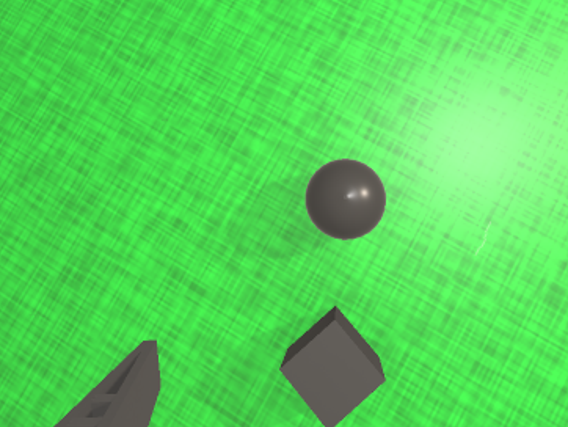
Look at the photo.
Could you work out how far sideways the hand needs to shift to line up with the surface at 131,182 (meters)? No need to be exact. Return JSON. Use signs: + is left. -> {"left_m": 0.11}
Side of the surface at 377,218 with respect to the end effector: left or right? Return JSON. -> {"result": "right"}
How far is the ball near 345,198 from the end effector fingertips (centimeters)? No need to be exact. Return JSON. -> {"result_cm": 10}
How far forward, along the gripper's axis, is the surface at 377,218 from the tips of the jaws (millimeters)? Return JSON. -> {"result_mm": 107}
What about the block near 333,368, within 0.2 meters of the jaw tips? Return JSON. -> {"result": true}
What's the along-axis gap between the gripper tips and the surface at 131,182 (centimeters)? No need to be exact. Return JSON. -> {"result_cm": 16}
